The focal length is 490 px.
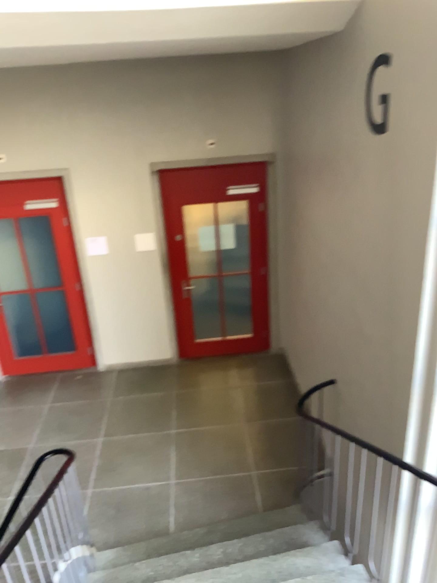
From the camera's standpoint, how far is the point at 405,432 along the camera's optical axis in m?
2.61

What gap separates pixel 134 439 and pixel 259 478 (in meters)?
1.33

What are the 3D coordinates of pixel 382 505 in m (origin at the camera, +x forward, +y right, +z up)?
(2.85, 0.95, -1.25)

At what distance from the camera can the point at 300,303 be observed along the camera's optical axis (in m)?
4.96

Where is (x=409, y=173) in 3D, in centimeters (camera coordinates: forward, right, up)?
(236, 91, 56)

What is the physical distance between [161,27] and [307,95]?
169 cm

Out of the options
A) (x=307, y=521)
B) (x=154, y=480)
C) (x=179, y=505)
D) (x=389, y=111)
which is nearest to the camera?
(x=389, y=111)

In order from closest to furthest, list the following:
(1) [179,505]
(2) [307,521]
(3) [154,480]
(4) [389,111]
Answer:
1. (4) [389,111]
2. (2) [307,521]
3. (1) [179,505]
4. (3) [154,480]

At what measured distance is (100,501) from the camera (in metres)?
4.12

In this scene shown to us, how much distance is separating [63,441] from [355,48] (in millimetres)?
4184

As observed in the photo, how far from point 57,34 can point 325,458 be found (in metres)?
3.17

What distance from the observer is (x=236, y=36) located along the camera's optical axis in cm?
311

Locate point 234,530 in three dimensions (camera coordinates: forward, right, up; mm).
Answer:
(3625, 111, -1778)

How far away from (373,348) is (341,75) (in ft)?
5.82

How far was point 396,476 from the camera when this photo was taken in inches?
103

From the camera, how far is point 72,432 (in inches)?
195

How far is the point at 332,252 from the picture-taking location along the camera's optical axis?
3.79 m

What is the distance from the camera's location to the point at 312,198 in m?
4.23

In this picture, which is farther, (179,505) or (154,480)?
(154,480)

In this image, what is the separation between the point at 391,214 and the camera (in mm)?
2637

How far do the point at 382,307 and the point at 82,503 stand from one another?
2.94 metres

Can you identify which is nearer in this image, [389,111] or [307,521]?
[389,111]

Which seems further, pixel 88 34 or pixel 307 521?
pixel 307 521
